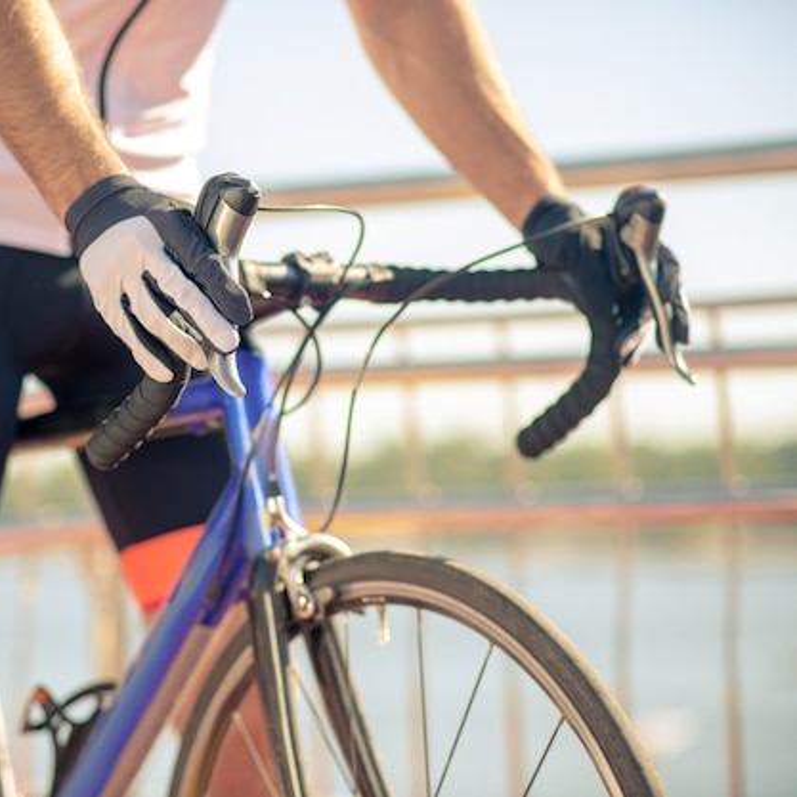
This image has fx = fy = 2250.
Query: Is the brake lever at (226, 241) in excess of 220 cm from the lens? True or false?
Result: False
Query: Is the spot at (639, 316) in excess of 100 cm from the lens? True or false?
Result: True
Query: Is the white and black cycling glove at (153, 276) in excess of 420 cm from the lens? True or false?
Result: False
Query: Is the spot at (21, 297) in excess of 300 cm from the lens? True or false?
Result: False
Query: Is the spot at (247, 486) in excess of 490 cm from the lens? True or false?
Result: False
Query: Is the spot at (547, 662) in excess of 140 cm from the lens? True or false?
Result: True
